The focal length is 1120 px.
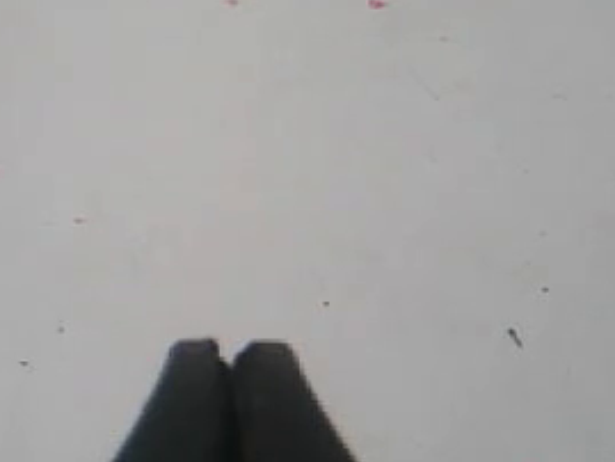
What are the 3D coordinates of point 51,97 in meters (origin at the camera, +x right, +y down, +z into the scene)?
(-0.098, -0.051, 0.424)

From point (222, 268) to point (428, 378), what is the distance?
0.242ft

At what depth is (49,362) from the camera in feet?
1.069

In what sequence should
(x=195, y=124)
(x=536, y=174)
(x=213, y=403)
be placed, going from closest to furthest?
(x=213, y=403)
(x=536, y=174)
(x=195, y=124)

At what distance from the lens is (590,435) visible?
0.988ft

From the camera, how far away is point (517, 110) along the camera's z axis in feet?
1.324

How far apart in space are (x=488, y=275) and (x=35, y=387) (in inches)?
5.38

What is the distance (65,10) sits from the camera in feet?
1.554

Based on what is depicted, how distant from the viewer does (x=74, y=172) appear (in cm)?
38.9

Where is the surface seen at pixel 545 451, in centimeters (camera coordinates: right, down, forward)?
(5.9, 5.5, 29.8)

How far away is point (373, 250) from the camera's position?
0.353 metres

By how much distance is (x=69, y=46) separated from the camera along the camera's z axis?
0.451m

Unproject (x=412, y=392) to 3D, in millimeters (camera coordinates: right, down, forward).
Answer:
(28, 43, 313)

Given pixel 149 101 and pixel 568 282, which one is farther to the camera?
pixel 149 101

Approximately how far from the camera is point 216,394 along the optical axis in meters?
0.103

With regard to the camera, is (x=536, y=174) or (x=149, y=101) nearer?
(x=536, y=174)

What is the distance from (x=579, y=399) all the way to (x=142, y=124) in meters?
0.184

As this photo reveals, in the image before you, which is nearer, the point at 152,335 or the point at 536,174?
the point at 152,335

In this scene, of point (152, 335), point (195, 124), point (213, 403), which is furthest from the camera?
point (195, 124)

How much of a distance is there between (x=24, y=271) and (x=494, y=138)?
16.5 centimetres

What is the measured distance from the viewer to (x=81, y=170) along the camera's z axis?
1.278 ft

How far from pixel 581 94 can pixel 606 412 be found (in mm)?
142

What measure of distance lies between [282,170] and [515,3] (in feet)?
0.454
